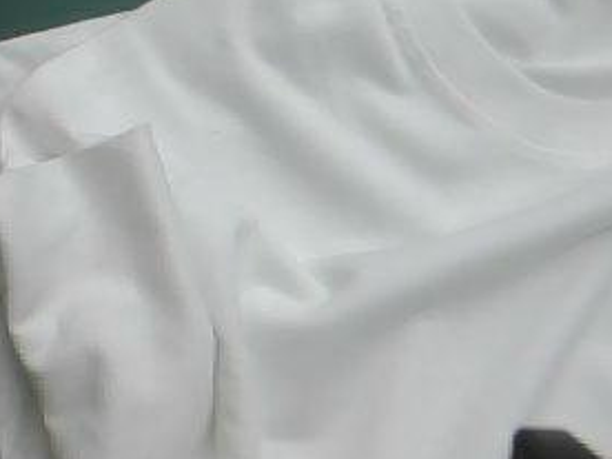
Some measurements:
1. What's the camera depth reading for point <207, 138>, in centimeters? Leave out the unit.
36.2
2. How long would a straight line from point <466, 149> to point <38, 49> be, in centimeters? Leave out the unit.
14.8
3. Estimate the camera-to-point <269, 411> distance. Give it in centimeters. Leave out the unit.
34.8
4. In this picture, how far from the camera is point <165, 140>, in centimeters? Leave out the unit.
35.7
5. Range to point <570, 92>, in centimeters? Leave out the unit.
38.9
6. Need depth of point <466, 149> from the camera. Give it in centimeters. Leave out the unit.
37.7
